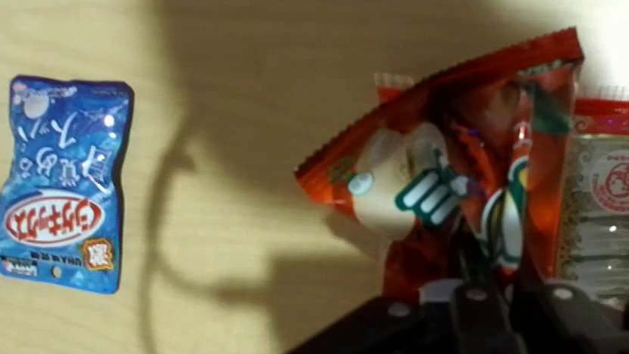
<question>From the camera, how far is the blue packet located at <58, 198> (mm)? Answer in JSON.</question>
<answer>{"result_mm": 314}</answer>
